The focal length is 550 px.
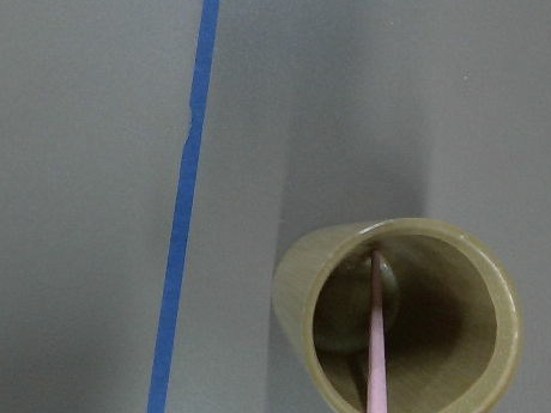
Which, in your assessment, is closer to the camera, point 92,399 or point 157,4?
point 92,399

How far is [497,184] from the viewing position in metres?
0.35

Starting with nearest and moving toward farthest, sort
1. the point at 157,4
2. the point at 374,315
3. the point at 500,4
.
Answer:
the point at 374,315 < the point at 157,4 < the point at 500,4

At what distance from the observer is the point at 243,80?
336 millimetres

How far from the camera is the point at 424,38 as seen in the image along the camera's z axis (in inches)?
13.75

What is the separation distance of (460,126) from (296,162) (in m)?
0.10

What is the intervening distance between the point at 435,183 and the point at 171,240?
0.16 m

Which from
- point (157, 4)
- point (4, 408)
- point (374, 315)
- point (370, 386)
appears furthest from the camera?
point (157, 4)

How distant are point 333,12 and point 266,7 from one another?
0.04 m

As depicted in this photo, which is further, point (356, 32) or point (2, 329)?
point (356, 32)

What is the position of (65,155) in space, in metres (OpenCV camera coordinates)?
(-0.124, -0.030, 0.322)

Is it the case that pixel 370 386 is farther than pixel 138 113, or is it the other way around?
pixel 138 113

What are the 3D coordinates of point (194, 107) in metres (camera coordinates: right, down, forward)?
(-0.049, -0.060, 0.332)

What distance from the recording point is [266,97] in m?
0.34

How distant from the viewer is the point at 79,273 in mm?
318

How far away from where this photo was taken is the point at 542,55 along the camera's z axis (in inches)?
14.01

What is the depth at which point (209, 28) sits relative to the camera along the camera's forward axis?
1.103 ft

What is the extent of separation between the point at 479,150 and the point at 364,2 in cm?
11.7

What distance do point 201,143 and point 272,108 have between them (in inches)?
1.89

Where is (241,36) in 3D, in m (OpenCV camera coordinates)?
(-0.021, -0.104, 0.338)

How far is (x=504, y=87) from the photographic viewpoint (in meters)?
0.35

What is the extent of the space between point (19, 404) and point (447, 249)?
0.25 m

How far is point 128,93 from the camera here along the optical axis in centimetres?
32.8
